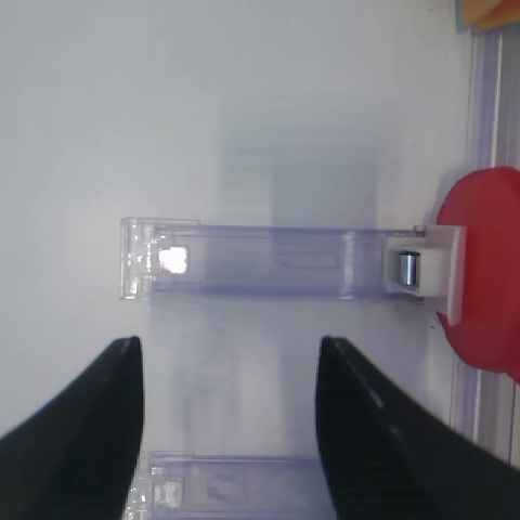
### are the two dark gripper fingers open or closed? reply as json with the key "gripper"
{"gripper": "open"}

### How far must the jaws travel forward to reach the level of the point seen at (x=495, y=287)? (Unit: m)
approx. 0.07 m

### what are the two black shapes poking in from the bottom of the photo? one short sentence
they're the fingers of the gripper.

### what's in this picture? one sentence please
a clear plastic strip with a white piece at its right end lies on a pale, shiny surface, with a red object at the right, part of another clear strip below, and two dark gripper fingers at the bottom.

